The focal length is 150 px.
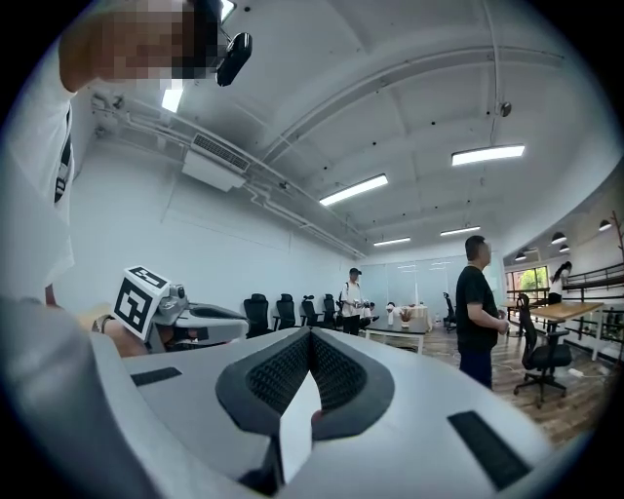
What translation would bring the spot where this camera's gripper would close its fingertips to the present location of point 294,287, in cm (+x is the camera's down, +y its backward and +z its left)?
(81.4, -333.6, 41.8)

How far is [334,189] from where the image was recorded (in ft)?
11.035

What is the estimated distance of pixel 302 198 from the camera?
11.626 feet

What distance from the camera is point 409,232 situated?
4925 millimetres

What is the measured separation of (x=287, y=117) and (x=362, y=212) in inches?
134.06

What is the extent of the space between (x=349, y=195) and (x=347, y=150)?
2.850 feet

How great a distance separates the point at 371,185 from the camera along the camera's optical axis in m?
2.008

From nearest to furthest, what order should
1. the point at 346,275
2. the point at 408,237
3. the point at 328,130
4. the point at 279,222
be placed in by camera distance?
1. the point at 328,130
2. the point at 279,222
3. the point at 408,237
4. the point at 346,275

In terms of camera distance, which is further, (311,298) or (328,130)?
(311,298)

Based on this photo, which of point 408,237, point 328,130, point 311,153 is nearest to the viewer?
point 328,130

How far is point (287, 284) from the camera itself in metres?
3.307

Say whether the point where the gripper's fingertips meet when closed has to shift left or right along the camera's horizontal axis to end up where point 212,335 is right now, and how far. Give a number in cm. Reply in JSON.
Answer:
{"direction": "left", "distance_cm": 14.3}

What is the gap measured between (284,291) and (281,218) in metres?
1.720

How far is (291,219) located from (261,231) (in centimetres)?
67.2

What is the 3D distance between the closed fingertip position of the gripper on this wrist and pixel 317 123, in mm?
2397

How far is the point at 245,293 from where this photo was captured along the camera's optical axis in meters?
2.552

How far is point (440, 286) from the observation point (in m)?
3.907

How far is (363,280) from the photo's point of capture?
223.93 inches

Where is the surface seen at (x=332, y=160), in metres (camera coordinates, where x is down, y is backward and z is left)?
(-1.737, -2.522, -0.383)

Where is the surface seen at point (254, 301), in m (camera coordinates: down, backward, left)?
(0.899, -2.479, 1.039)

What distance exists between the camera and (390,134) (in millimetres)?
1829

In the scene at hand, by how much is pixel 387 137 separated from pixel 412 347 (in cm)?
379.8

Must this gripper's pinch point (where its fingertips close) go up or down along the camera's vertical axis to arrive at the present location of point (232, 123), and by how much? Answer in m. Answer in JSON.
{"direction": "up", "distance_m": 1.929}

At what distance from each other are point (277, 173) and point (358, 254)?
4.265m

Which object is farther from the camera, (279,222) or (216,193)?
(279,222)

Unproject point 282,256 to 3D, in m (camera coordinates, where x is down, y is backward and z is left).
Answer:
(0.117, -3.323, 0.697)
